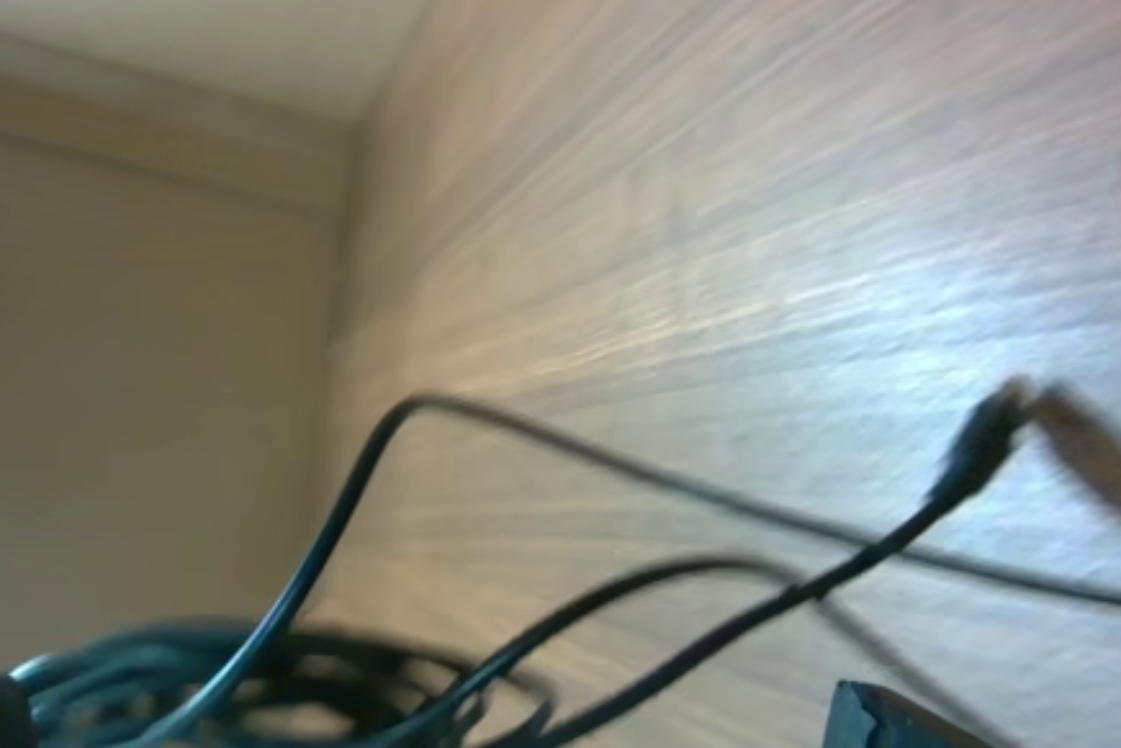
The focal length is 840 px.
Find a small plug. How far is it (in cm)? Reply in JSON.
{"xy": [983, 443], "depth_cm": 22.4}
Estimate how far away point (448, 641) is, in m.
0.542
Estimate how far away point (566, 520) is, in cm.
42.5
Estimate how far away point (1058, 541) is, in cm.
20.3
